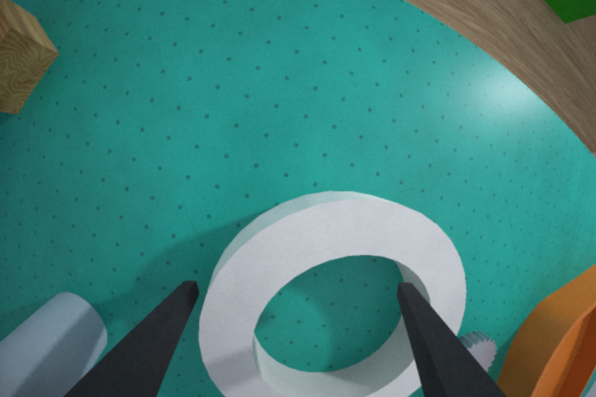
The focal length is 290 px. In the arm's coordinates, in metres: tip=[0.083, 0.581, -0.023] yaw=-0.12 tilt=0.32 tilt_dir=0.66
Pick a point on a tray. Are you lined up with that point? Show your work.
Tray: at (573, 352)
Where the gripper would land: (287, 271)
Offset right in the picture ≈ 0.334 m
Offset up in the picture ≈ -0.183 m
Picture right, in the arm's axes = (cos(yaw), sin(yaw)) = (cos(-0.12), sin(-0.12)) = (0.993, -0.120)
Picture up, in the arm's axes = (-sin(yaw), cos(yaw)) = (0.120, 0.993)
Move = offset right * picture right + offset up * picture up = 0.334 * (0.993, -0.120) + (-0.183) * (0.120, 0.993) = (0.310, -0.222) m
Goal = tip + move = (0.083, 0.581) + (0.310, -0.222) = (0.393, 0.359) m
Distance to move = sqrt(0.310^2 + (-0.222)^2) = 0.381 m
Lined up (within 0.02 m)? 0.381 >= 0.02, so no
